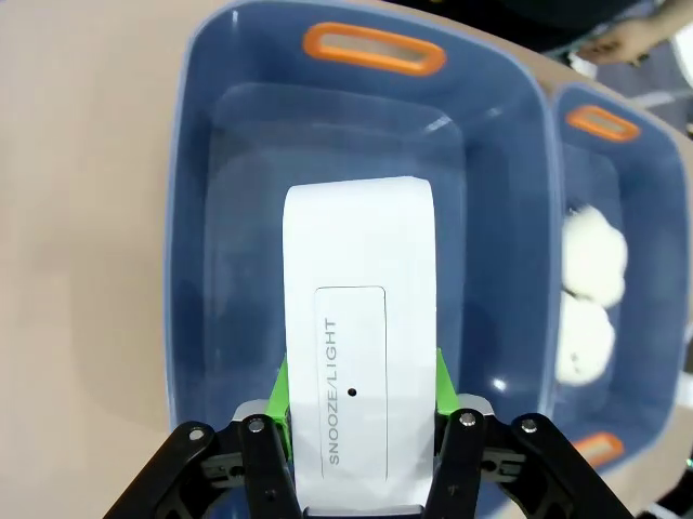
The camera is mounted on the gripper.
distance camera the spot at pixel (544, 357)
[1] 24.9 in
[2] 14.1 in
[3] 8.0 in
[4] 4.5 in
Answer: 3
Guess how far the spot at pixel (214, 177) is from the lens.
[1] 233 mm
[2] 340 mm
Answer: 1
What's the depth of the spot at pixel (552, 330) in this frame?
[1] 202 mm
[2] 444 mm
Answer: 1
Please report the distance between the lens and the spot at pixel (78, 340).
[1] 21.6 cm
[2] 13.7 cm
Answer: 1
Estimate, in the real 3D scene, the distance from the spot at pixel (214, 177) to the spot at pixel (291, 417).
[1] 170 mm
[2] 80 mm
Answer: 1
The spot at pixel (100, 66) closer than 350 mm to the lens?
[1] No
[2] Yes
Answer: 2
